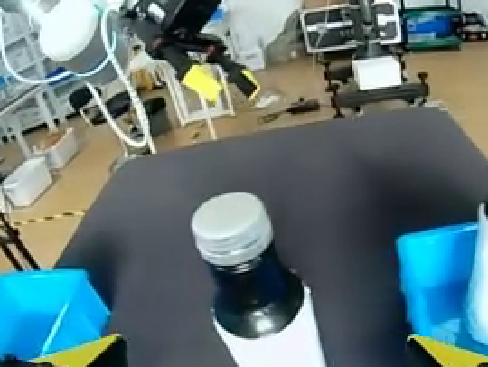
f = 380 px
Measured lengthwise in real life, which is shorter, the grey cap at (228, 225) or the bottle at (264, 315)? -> grey cap
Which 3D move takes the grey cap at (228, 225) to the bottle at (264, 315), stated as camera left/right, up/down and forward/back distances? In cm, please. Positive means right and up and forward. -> (1.7, -5.3, 2.4)
